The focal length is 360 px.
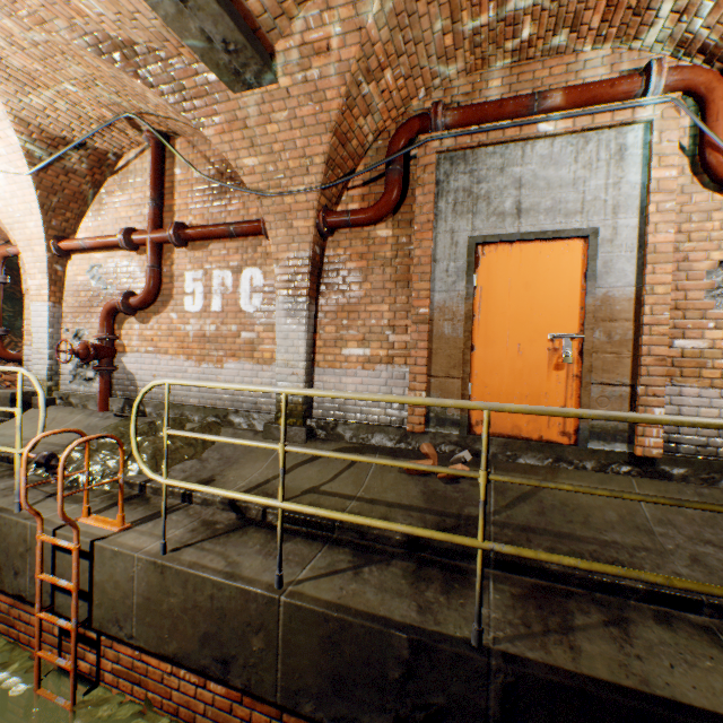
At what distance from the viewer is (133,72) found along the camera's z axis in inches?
154

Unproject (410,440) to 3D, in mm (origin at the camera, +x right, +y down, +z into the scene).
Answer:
(577, 922, 4246)

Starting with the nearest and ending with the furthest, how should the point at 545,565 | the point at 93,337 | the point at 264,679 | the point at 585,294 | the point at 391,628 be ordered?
1. the point at 391,628
2. the point at 264,679
3. the point at 545,565
4. the point at 585,294
5. the point at 93,337

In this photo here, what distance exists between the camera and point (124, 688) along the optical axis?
9.33ft

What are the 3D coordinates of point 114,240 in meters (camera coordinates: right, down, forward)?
(-3.91, -1.92, 5.73)

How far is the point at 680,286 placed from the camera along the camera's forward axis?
3.46 meters

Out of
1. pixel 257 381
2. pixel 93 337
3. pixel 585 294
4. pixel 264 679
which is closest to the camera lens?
pixel 264 679

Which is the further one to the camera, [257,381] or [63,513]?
[257,381]

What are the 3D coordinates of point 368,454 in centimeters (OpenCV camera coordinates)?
(9, 108, 419)

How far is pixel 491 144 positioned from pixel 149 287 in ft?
16.5

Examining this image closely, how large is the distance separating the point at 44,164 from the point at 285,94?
4.15 metres

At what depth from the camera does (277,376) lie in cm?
474

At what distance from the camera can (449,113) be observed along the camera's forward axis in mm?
3979

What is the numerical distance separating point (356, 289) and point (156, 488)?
3.15 meters

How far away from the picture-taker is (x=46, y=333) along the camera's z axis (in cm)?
627

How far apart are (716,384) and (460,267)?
264 centimetres

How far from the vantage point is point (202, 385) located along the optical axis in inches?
101

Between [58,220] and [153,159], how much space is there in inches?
84.6

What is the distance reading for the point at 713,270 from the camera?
338 centimetres

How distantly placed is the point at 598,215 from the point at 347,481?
3.73 meters

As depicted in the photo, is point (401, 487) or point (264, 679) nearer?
point (264, 679)

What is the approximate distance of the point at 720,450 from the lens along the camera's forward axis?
11.1 ft

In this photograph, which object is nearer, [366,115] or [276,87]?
[276,87]
